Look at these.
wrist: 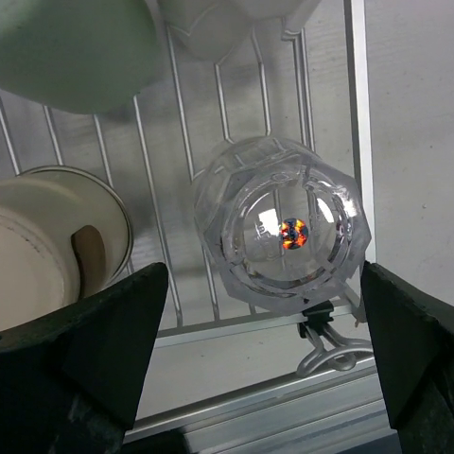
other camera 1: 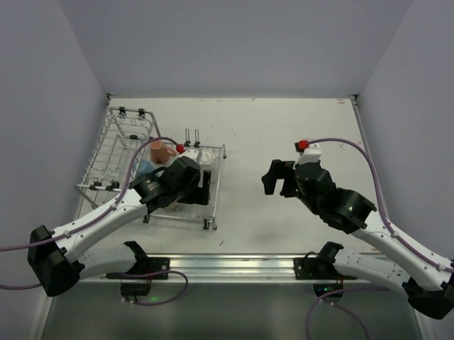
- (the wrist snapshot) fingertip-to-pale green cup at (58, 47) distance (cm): 11
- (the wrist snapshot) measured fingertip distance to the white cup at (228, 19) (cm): 10
